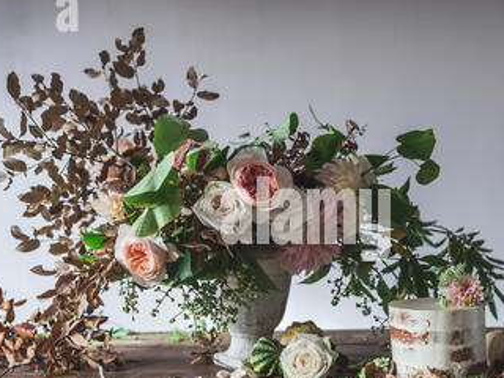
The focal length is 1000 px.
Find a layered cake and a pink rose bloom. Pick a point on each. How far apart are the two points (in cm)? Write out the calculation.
Layered cake: pixel (441, 333), depth ≈ 139.2 cm
Pink rose bloom: pixel (254, 172), depth ≈ 145.1 cm
Gap in the image plane ≈ 34.9 cm
Depth gap = 145.1 - 139.2 = 5.9 cm
Straight-line distance = √(gap in the image plane² + depth gap²) = √(34.9² + 5.9²) = 35.4 cm
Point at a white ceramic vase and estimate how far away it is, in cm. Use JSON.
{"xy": [257, 314], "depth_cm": 161.8}
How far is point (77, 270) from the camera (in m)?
1.53
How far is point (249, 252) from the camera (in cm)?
154.5
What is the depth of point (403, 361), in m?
1.42
